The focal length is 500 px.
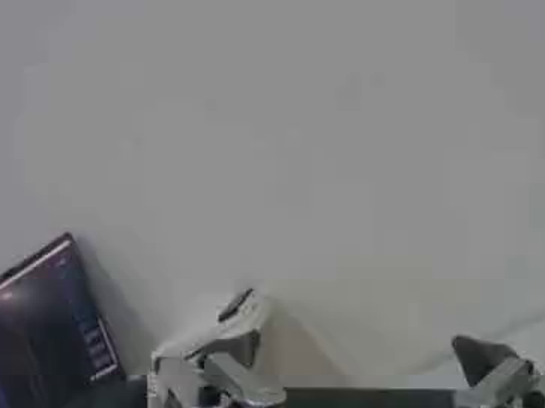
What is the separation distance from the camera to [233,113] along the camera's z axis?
700mm

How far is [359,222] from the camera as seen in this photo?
0.682 meters

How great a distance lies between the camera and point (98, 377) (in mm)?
789

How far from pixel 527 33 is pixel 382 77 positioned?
0.594 ft

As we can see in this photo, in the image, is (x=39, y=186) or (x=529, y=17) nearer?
(x=529, y=17)

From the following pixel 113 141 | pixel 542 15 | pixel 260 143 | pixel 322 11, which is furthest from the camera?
pixel 113 141

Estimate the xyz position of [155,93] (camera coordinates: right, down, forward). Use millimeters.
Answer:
(-161, -155, 727)

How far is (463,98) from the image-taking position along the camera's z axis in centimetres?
60.4

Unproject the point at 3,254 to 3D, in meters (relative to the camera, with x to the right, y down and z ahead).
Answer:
(-0.437, 0.084, 0.868)

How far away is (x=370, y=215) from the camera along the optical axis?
0.675m

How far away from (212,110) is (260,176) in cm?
11.2

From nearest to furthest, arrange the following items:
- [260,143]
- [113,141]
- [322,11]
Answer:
[322,11] < [260,143] < [113,141]

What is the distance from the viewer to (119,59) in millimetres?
731

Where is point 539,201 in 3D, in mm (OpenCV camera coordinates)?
(347, -3, 604)

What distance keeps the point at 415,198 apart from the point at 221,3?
363 mm

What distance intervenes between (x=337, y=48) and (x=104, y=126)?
361 mm

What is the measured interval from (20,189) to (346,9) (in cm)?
57.2

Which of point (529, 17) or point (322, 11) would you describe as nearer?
point (529, 17)

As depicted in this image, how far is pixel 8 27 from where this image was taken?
0.770 metres

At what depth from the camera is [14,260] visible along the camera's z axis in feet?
2.834

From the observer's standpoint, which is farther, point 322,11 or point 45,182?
point 45,182

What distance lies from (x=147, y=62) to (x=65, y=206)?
0.875 ft

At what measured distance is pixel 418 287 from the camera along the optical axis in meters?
0.679
